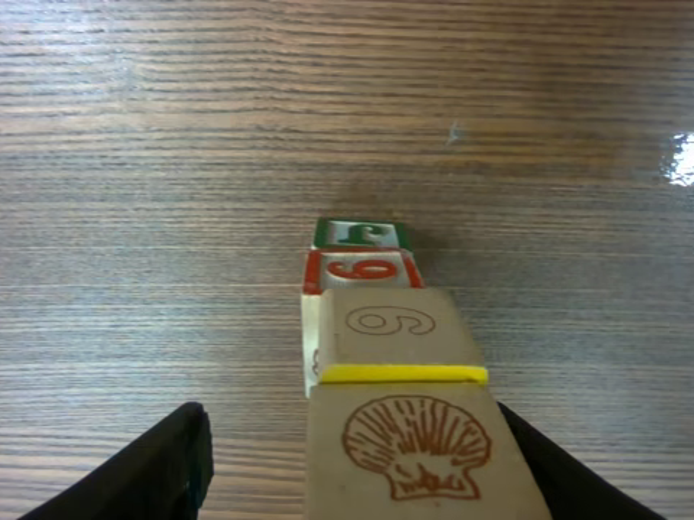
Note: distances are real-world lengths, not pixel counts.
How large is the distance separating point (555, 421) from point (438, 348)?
0.480ft

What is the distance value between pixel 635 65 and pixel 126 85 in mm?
160

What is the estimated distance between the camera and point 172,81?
0.482ft

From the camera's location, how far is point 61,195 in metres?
0.160

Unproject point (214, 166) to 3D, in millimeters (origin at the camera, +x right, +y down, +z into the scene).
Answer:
(-44, -31, 157)

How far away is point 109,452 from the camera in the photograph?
0.204 metres

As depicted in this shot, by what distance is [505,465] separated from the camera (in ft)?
0.213

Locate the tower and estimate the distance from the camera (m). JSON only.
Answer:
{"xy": [369, 340], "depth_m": 0.087}

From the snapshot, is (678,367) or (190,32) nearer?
(190,32)

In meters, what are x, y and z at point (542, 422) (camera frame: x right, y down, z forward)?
(0.084, 0.070, 0.200)

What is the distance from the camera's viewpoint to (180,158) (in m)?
0.156

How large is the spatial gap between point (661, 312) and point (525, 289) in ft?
0.184

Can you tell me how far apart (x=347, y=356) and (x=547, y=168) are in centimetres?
11.2

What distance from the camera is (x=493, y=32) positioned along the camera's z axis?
14.3cm

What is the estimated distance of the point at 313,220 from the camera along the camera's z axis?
165 mm

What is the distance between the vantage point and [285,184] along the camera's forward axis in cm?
16.0

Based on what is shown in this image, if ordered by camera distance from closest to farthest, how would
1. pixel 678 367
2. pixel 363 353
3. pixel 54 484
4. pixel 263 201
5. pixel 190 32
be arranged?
pixel 363 353, pixel 190 32, pixel 263 201, pixel 678 367, pixel 54 484

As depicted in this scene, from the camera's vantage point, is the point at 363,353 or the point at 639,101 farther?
the point at 639,101
